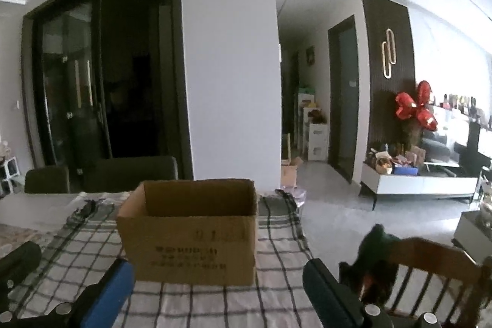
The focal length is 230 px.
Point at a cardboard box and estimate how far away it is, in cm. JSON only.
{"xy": [192, 232], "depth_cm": 35.5}
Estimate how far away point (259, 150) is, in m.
1.51
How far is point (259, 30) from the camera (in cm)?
118.6
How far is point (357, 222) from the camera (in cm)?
182.6
